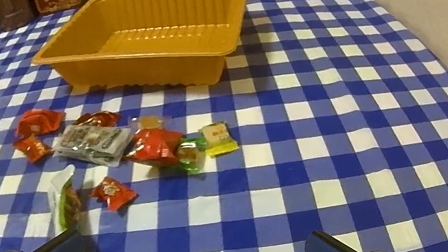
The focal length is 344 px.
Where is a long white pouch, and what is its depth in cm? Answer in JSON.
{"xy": [66, 200], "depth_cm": 29.9}
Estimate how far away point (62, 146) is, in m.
0.36
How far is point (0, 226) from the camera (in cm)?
31.6
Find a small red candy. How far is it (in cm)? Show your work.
Location: (112, 193)
Edges: (99, 182), (128, 205)
Apparent size = √((128 - 99)² + (205 - 182)²) = 37 px
True size ≈ 3.4 cm
Distance from the camera = focal length · true size / apparent size = 344 · 3.4 / 37 = 31.6 cm
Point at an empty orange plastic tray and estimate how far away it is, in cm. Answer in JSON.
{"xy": [148, 65], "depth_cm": 40.1}
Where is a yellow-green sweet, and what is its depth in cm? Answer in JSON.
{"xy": [218, 140], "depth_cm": 33.8}
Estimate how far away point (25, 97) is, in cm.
47.7
